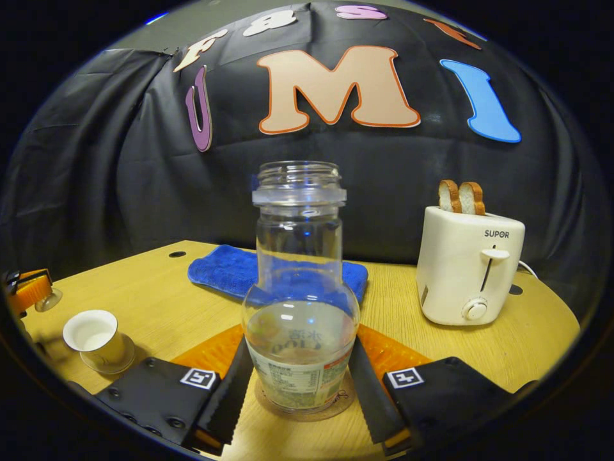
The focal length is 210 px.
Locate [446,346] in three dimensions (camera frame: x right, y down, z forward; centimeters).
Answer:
(17.8, 16.2, 17.3)

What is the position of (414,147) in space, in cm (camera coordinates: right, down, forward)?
(23.0, -20.1, 36.1)

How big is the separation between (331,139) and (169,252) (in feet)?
2.152

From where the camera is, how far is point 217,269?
366mm

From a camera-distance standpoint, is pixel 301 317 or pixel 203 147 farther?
pixel 203 147

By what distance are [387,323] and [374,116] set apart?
0.449 metres

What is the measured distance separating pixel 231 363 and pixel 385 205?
1.419 ft

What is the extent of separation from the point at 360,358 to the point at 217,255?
44.0 cm

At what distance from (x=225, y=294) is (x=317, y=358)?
0.304m

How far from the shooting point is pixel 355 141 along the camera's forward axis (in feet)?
1.326

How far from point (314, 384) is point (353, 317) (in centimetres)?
5.1

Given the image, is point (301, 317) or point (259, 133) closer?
point (301, 317)

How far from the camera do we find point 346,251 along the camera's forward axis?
0.512 metres

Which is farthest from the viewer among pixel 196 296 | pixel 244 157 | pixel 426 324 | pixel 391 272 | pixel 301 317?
pixel 244 157

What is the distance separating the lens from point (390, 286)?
36.8 cm

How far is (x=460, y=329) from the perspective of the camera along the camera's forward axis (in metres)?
0.195

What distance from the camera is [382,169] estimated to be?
1.325 feet

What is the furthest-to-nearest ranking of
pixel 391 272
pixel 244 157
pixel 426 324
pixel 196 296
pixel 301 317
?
1. pixel 244 157
2. pixel 391 272
3. pixel 196 296
4. pixel 426 324
5. pixel 301 317

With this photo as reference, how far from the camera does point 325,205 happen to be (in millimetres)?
85

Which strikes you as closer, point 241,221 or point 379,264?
point 379,264

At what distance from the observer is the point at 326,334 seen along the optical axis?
8.3cm

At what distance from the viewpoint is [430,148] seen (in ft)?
1.141

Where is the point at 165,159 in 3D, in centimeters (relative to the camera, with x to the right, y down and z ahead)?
(-59.9, -34.7, 67.1)
